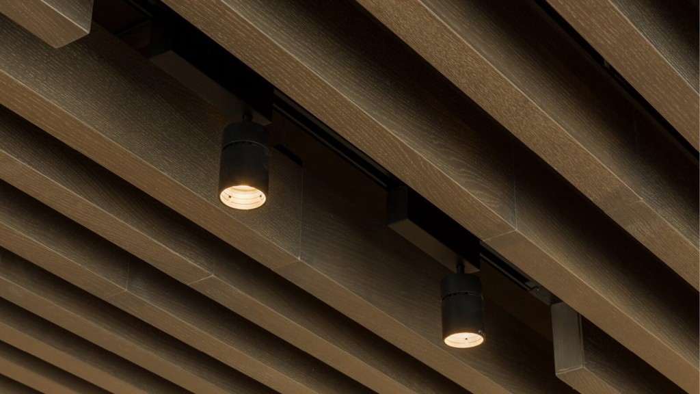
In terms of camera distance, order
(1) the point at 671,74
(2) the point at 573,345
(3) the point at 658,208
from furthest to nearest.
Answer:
1. (2) the point at 573,345
2. (3) the point at 658,208
3. (1) the point at 671,74

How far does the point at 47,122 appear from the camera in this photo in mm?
2490

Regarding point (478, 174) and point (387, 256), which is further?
point (387, 256)

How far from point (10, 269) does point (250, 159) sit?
3.69 ft

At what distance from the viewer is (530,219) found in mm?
2898

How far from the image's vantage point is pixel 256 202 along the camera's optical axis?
8.38 feet

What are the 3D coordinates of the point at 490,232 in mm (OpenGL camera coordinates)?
(364, -91, -2826)

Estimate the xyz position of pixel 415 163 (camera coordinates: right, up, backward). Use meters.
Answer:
(0.16, 0.08, -2.61)

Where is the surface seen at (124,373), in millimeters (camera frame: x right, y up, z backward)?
(-784, -615, -3793)

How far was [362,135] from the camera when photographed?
99.3 inches

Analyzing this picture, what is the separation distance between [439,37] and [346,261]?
1016 millimetres

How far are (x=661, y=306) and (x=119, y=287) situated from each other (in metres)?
1.61

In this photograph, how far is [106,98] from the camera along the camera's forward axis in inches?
101

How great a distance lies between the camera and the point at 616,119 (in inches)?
108

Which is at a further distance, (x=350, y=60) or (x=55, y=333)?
(x=55, y=333)

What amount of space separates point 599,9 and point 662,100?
0.35 m

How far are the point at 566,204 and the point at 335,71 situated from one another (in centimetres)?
95

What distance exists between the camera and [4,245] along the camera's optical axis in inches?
118

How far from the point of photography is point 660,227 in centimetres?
281

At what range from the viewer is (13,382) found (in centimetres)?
405

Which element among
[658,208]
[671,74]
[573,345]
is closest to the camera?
[671,74]

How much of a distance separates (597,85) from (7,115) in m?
1.46
